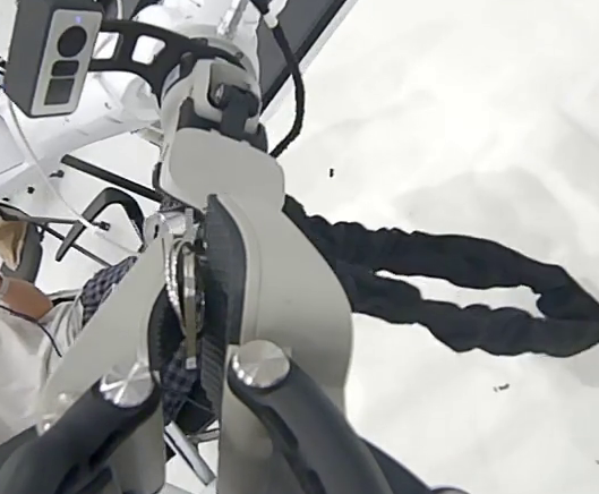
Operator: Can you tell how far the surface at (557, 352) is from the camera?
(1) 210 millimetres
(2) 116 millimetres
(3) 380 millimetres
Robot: 3
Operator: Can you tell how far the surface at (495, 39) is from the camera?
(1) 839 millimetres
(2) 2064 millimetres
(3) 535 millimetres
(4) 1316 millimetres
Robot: 3
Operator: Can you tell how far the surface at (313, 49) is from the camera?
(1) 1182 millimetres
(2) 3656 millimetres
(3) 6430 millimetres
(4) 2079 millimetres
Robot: 1
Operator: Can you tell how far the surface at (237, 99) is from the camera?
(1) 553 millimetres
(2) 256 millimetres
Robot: 2
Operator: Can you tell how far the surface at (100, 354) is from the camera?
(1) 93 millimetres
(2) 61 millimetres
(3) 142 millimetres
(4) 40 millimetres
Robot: 1
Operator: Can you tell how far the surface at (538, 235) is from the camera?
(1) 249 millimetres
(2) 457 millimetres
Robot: 2
